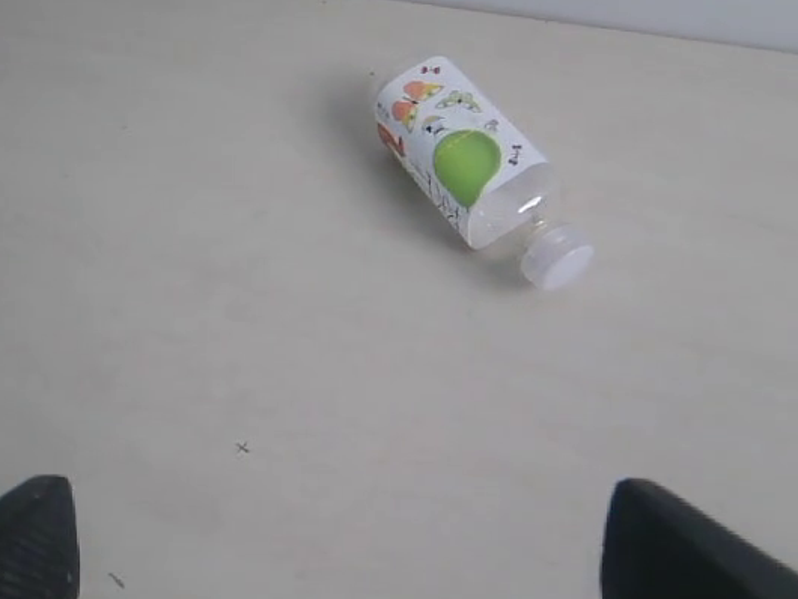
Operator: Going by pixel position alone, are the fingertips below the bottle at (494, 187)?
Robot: Yes
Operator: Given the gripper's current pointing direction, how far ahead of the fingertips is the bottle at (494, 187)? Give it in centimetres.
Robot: 35.1cm
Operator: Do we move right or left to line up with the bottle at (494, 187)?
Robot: Right
